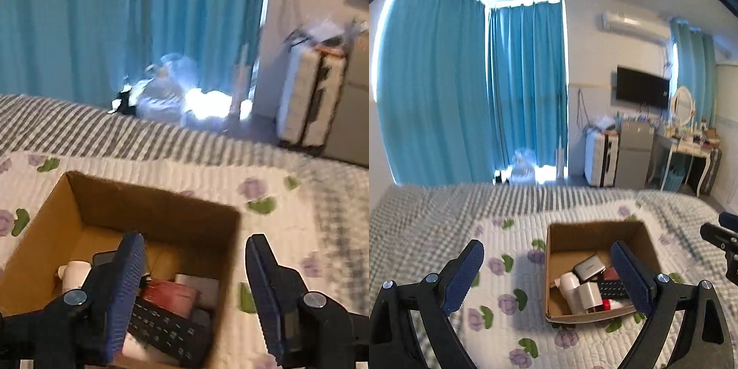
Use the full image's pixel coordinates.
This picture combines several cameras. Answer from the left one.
* **the dark red booklet located at x=171, y=292 distance from viewpoint:** 0.34 meters
* **the spot at x=289, y=72 distance from the black remote located at x=166, y=325:** 1.76 meters
* **3D dist the dark red booklet located at x=171, y=292 to the grey checked bedspread located at x=6, y=120:** 0.52 meters
* **depth to the black remote located at x=166, y=325:** 0.29 meters
* **d_depth(the spot at x=301, y=89, the spot at x=340, y=244):** 1.15 meters
* **the spot at x=115, y=94 distance from the spot at x=144, y=105:** 0.62 meters
* **distance between the spot at x=346, y=20 and the spot at x=340, y=244:** 1.79 meters
* **estimated depth of the grey checked bedspread located at x=6, y=120:** 0.58 meters
